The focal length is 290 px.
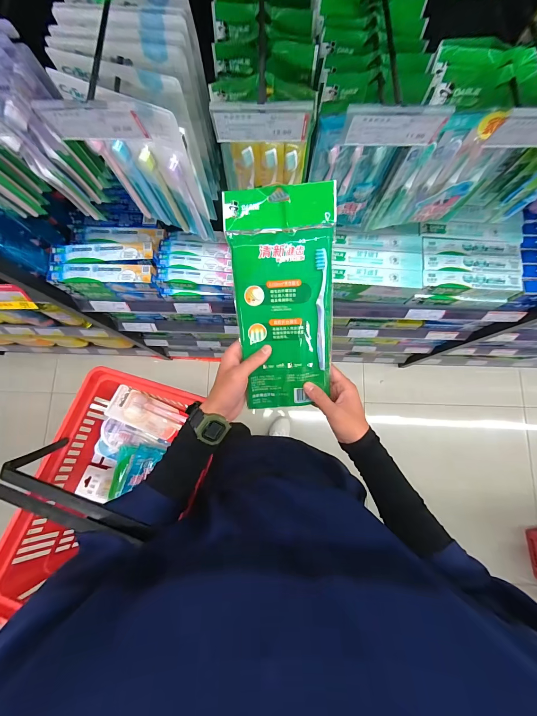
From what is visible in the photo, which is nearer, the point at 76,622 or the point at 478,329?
the point at 76,622

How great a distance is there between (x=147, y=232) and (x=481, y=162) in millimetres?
691

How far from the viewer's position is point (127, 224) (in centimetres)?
74.0

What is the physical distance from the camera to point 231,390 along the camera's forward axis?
0.389 metres

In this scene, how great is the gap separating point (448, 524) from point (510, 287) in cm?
151.0

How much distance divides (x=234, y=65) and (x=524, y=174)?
1.496 feet

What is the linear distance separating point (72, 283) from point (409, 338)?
3.309 feet

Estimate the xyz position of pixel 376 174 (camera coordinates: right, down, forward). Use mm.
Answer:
(181, -306, 493)

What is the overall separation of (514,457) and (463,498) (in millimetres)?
346

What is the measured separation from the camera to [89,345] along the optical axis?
1376 millimetres

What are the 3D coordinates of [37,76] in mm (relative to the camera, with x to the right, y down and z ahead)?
(-306, -373, 391)

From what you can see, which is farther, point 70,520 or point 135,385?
point 135,385

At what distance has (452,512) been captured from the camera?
1.620 metres

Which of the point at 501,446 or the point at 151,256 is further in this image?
the point at 501,446

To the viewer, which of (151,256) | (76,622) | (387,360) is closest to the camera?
(76,622)

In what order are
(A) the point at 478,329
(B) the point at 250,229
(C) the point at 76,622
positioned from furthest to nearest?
(A) the point at 478,329 > (B) the point at 250,229 > (C) the point at 76,622

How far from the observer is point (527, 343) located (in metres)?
1.047

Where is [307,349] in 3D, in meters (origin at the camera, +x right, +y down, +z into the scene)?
(0.054, -0.012, 0.411)

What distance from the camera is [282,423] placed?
1.433 meters

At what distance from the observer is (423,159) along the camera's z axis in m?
0.440

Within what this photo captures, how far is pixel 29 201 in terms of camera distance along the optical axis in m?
0.517

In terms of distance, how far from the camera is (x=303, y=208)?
354 millimetres

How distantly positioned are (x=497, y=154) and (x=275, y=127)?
0.372m
